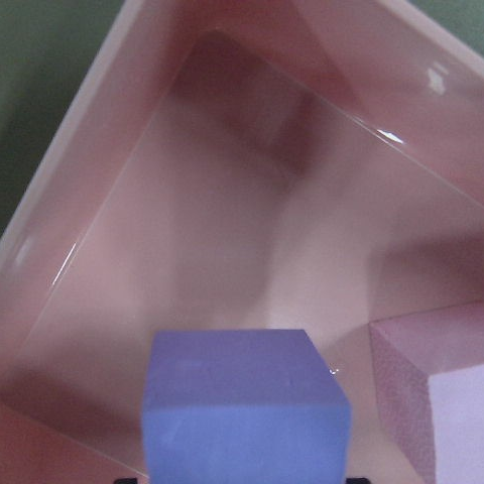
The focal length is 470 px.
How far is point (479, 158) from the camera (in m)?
0.187
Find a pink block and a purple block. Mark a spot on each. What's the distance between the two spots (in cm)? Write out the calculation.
Pink block: pixel (453, 365), depth ≈ 19.4 cm
Purple block: pixel (244, 405), depth ≈ 12.3 cm
Difference in the image plane ≈ 9.2 cm
Depth difference = 19.4 - 12.3 = 7.1 cm
Straight-line distance = sqrt(difference in the image plane^2 + depth difference^2) = sqrt(9.2^2 + 7.1^2) = 11.6 cm
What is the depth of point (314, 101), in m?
0.224
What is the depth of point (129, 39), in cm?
13.0
